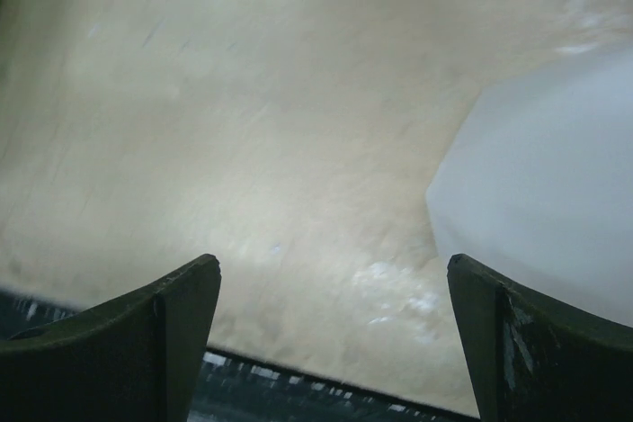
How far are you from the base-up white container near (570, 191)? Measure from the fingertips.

About 21.5 cm.

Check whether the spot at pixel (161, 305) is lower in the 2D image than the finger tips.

Yes.

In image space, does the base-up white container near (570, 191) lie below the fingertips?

No.

